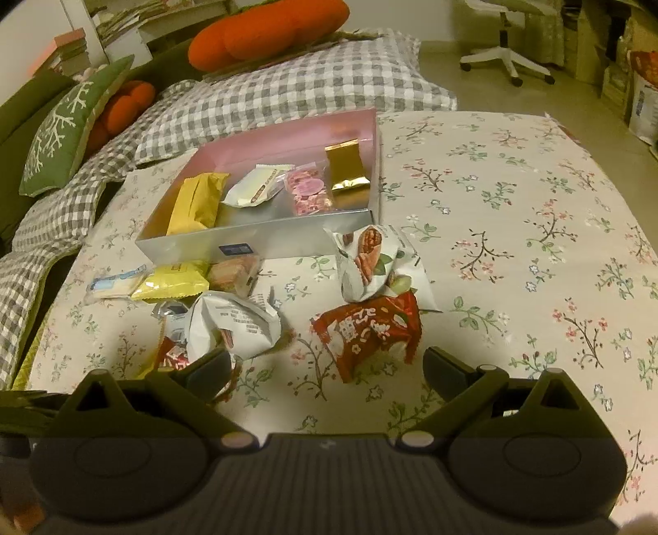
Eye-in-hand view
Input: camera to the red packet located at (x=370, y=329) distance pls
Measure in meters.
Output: Around 0.182 meters
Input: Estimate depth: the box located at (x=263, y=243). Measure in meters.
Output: Around 0.262 meters
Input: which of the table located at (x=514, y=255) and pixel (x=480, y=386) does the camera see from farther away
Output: The table located at (x=514, y=255)
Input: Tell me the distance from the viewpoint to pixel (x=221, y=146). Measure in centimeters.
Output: Around 40.0 centimeters
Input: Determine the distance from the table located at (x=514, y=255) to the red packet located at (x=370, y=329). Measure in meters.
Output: Around 0.146 meters
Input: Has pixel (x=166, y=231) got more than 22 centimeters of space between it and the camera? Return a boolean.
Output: True
